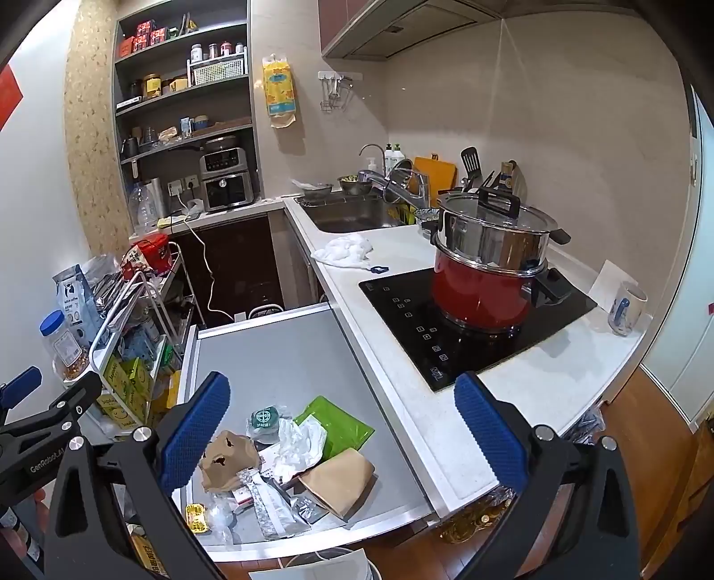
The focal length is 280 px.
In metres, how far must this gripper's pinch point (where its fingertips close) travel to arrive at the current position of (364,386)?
0.382

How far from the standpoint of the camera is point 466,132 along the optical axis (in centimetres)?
79.0

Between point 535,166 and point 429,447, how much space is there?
774 mm

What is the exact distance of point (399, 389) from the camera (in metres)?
0.338

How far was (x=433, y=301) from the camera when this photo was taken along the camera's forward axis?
0.489 meters

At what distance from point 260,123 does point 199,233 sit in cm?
66.1

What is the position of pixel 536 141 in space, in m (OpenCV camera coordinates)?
(0.543, -0.446, 0.528)

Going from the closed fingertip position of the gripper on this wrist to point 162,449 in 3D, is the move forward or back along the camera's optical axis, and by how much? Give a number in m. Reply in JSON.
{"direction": "back", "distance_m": 0.070}

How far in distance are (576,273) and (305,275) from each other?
1.392m

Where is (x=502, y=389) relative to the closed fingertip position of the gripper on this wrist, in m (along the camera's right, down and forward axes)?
(0.218, 0.086, 0.187)

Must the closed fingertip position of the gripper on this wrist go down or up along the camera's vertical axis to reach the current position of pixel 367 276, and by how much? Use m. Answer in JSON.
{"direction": "up", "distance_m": 0.086}

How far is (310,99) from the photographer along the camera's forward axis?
1121 millimetres

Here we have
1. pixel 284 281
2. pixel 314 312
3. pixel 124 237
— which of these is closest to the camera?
pixel 314 312

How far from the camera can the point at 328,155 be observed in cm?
131.2

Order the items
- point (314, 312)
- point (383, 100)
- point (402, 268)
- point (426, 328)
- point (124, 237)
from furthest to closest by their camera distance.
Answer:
1. point (383, 100)
2. point (124, 237)
3. point (314, 312)
4. point (402, 268)
5. point (426, 328)

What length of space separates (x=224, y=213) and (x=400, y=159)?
91.7cm

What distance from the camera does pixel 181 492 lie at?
0.956 ft

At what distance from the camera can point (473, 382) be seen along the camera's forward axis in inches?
3.81

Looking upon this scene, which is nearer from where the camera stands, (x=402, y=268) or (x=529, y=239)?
(x=529, y=239)

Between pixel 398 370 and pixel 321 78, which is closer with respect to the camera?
pixel 398 370

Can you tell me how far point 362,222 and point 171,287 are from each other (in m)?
1.029

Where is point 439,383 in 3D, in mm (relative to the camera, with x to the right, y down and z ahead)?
(127, 110, 337)

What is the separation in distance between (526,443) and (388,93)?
5.314 ft

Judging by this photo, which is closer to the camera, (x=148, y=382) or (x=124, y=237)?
(x=148, y=382)

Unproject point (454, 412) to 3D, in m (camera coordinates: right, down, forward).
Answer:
(0.137, 0.139, 0.300)

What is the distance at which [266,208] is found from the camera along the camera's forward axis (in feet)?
4.286

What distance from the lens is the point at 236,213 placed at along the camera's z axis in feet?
4.159
